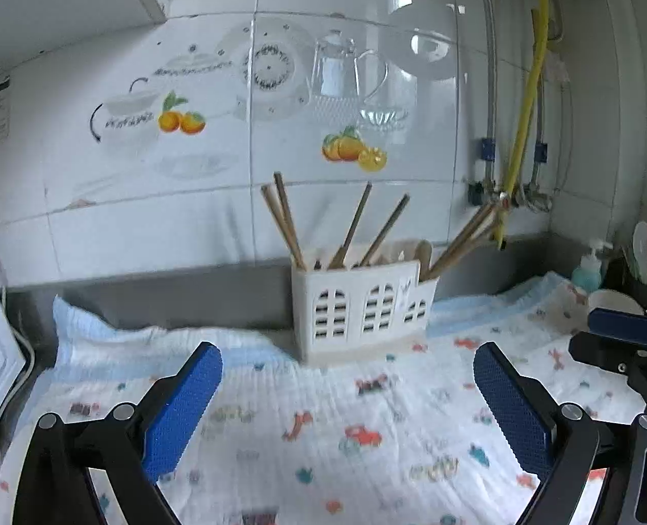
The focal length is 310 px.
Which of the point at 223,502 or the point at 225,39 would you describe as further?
the point at 225,39

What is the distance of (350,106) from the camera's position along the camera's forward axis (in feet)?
1.322

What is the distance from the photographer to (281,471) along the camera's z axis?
24.9 centimetres

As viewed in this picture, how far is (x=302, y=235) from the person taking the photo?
0.455m

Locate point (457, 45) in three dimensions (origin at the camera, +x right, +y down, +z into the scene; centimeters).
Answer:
(21.9, -36.8, 40.1)

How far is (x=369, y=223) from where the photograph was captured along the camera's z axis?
1.563 ft

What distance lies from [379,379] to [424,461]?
13.1 cm

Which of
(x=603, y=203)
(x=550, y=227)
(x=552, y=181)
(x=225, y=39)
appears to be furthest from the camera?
(x=550, y=227)

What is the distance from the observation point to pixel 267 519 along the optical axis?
7.81 inches

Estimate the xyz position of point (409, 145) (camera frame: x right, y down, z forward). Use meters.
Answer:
(0.130, -0.179, 0.447)

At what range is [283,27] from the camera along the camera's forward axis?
33.6 cm

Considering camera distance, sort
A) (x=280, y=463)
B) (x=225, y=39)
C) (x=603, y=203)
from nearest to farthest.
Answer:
(x=280, y=463), (x=225, y=39), (x=603, y=203)

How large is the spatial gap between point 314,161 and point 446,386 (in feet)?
1.135

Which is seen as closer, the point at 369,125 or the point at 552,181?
the point at 369,125

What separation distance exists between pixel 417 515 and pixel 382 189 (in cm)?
42.5

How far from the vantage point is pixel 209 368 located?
0.103 m

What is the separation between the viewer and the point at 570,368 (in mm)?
336

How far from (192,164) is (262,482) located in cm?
37.8

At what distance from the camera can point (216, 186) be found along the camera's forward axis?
0.395 meters

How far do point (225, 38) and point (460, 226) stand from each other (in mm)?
490

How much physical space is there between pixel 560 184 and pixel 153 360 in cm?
85.8

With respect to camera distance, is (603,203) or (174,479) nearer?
(174,479)

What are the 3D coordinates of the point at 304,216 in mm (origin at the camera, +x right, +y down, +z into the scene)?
(-28, -65, 445)
